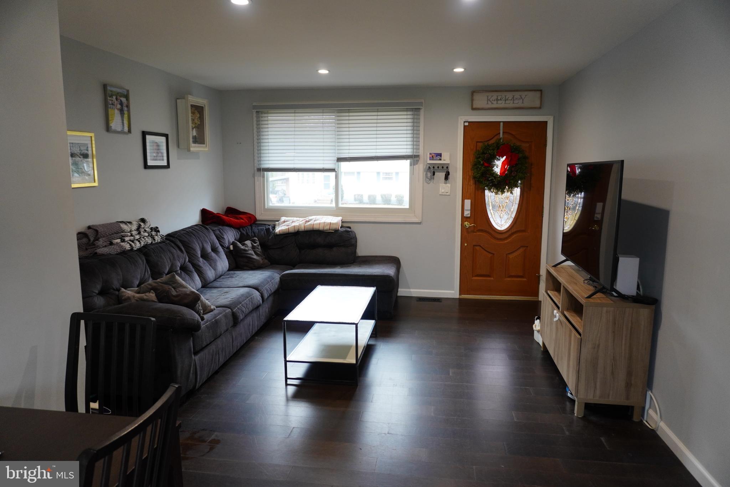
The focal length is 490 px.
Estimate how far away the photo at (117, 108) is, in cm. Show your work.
Endpoints: (115, 85), (119, 133)
True size ≈ 39.4 cm
Size in pixels = √((119 − 115)² + (133 − 85)²) = 48 px
Depth = focal length × true size ÷ size in pixels = 490 × 39.4 ÷ 48 = 402.2 cm
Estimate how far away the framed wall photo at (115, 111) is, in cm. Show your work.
Endpoints: (116, 85), (119, 133)
True size ≈ 39.3 cm
Size in pixels = √((119 − 116)² + (133 − 85)²) = 48 px
Depth = focal length × true size ÷ size in pixels = 490 × 39.3 ÷ 48 = 401.2 cm
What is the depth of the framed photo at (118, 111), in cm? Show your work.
Endpoints: (115, 85), (119, 133)
True size ≈ 39.6 cm
Size in pixels = √((119 − 115)² + (133 − 85)²) = 48 px
Depth = focal length × true size ÷ size in pixels = 490 × 39.6 ÷ 48 = 404.2 cm
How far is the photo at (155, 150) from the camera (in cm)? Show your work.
Endpoints: (155, 132), (155, 169)
True size ≈ 34.4 cm
Size in pixels = 169 − 132 = 37 px
Depth = focal length × true size ÷ size in pixels = 490 × 34.4 ÷ 37 = 455.6 cm
